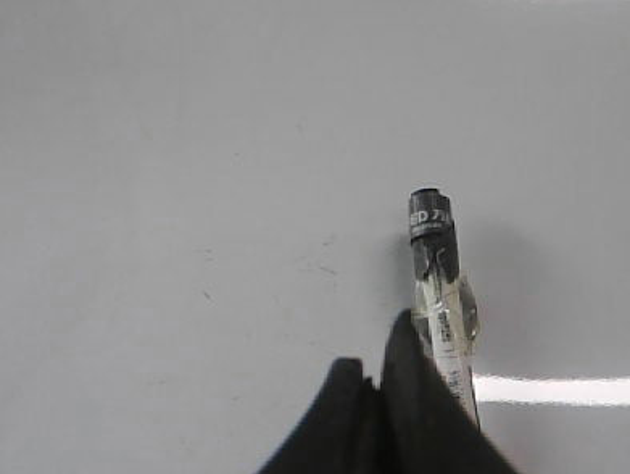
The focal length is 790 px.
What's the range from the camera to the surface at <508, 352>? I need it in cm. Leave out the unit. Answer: 36
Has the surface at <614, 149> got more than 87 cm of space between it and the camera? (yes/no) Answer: No.
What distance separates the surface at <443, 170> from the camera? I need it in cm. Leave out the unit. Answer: 38
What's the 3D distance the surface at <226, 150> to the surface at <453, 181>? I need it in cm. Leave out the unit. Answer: 11
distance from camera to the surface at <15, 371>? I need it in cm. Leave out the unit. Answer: 37
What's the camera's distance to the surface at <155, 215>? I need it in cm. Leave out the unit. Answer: 39
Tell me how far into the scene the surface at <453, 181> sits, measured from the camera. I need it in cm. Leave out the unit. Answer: 38
